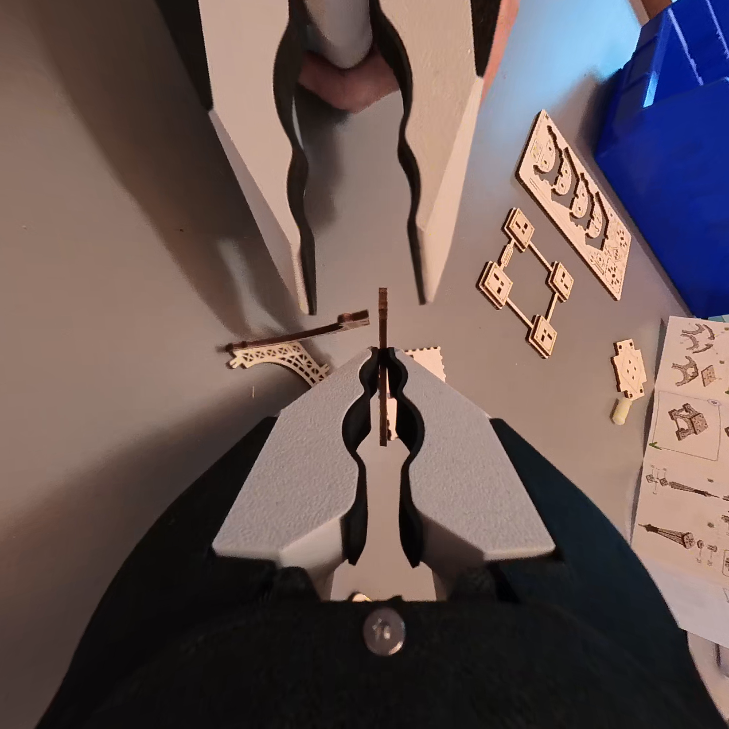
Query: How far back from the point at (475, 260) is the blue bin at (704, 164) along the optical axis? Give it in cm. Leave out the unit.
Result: 6.4
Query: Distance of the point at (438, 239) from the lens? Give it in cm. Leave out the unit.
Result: 11.8
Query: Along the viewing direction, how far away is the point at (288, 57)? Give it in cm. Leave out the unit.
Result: 11.3
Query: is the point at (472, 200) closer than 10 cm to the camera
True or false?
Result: false
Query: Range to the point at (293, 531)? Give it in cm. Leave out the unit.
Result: 6.6
